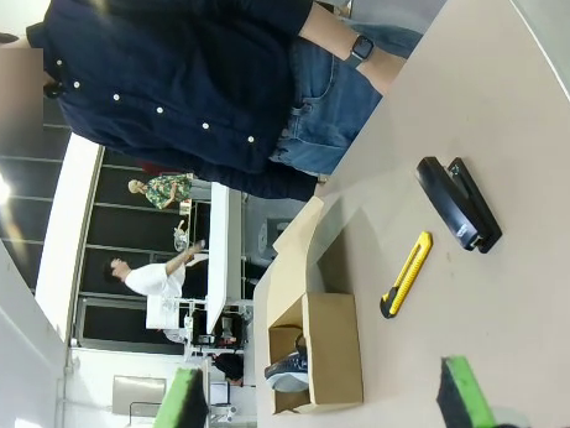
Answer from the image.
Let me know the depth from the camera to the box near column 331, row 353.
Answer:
Approximately 2.2ft
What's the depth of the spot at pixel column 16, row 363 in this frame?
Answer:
Approximately 11.7ft
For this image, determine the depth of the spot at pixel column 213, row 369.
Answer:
Approximately 17.8ft
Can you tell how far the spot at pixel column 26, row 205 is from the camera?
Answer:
Approximately 20.0ft
